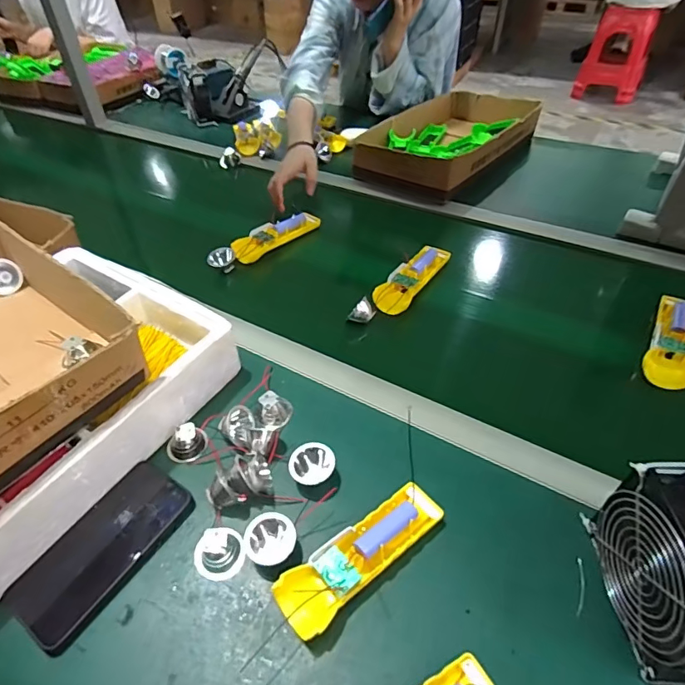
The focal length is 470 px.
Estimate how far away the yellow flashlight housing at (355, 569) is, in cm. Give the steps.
Edge pixels: (285, 620), (422, 489)
Actual span across the view: about 17.0 cm
Apparent span = sqrt((422 - 285)^2 + (620 - 489)^2) = 190 px
Depth = focal length * actual span / apparent span = 470 * 17.0 / 190 = 42.1 cm
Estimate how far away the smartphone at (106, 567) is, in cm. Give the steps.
Edge pixels: (27, 632), (178, 482)
Actual span across the view: about 20.2 cm
Apparent span = sqrt((178 - 27)^2 + (632 - 482)^2) = 213 px
Depth = focal length * actual span / apparent span = 470 * 20.2 / 213 = 44.6 cm
